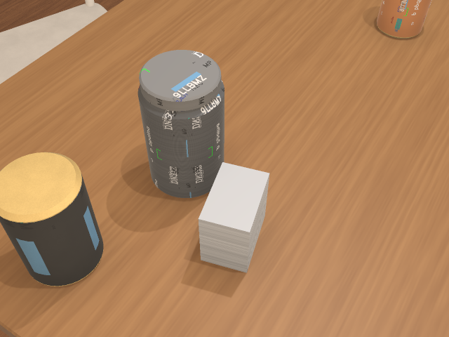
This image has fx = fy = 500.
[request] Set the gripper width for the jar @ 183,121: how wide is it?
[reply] 8 cm
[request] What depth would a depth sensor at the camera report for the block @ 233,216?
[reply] 44 cm
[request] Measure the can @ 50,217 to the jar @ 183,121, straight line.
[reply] 14 cm
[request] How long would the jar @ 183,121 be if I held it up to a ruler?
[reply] 15 cm
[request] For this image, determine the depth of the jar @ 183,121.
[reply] 45 cm
